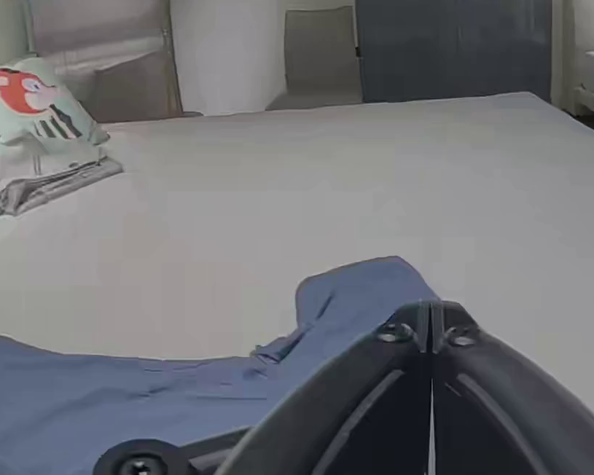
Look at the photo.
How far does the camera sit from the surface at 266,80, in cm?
283.2 cm.

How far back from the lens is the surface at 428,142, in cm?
89.4 cm.

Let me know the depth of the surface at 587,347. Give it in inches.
12.9 in.

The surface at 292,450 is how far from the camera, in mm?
70 mm.

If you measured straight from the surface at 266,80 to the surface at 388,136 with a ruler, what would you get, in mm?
2087 mm.

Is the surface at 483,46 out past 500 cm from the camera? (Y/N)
N.

